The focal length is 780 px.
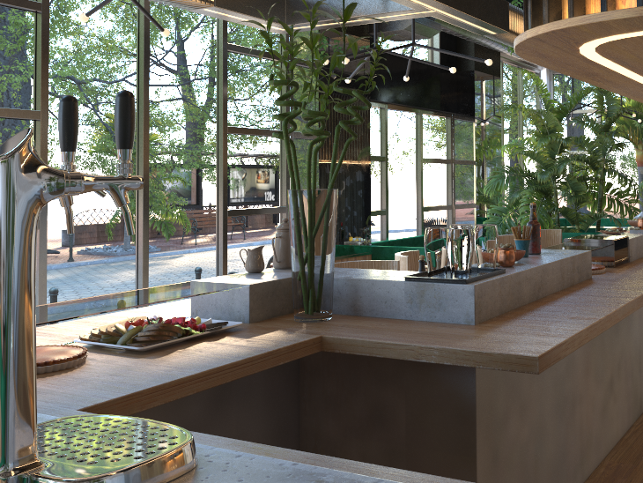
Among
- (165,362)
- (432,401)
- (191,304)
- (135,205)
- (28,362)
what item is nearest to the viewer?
(28,362)

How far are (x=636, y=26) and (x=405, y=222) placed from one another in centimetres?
874

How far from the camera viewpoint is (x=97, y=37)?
658 cm

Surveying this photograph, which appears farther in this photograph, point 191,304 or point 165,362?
point 191,304

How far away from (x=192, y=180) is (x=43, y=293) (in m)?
1.77

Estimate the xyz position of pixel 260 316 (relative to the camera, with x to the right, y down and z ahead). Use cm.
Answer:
(-23, 29, 324)

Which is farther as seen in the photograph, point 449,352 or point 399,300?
point 399,300

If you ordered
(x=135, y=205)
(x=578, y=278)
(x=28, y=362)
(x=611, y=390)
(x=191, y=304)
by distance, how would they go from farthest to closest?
(x=135, y=205), (x=611, y=390), (x=578, y=278), (x=191, y=304), (x=28, y=362)

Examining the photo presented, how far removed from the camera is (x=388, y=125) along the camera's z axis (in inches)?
407

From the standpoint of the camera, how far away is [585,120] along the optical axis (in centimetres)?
1110

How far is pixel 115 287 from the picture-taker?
6.89 m

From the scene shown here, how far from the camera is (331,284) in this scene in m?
3.16

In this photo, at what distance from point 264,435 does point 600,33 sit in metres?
2.05

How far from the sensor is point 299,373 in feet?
11.4

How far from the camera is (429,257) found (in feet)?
10.3

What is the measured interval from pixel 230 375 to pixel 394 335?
623 millimetres

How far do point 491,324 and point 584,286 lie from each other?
1.15 m

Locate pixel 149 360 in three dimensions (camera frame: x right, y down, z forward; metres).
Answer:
(-0.52, 0.36, 2.60)

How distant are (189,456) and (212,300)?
2143mm

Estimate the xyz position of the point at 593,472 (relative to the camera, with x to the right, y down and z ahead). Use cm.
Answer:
(148, 126, 426)

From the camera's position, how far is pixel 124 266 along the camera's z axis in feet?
22.8

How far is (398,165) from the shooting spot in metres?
10.6

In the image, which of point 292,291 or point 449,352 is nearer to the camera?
point 449,352
